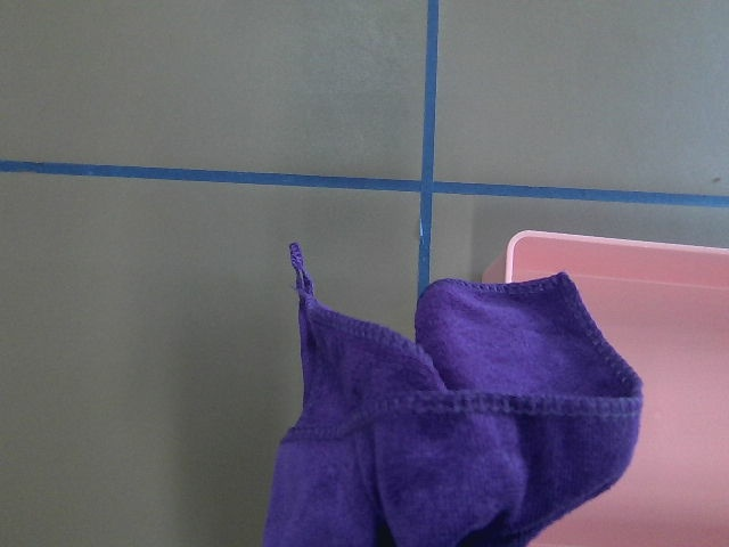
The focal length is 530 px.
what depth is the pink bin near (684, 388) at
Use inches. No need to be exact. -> I'd say 17 in.
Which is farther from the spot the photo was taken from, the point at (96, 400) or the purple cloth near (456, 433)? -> The farther one is the point at (96, 400).
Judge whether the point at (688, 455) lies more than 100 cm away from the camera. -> No.
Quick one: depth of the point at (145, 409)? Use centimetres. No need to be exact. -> I'd estimate 43 cm.
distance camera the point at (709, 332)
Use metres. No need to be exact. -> 0.45 m or so.
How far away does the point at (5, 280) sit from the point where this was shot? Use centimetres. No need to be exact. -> 44 cm.
